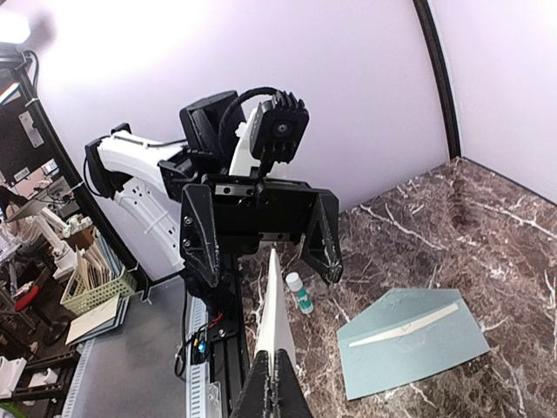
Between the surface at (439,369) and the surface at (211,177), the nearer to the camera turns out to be the surface at (211,177).
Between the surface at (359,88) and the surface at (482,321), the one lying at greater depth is the surface at (359,88).
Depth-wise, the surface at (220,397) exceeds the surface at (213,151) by 5 inches.
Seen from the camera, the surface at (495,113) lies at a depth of 22 inches.
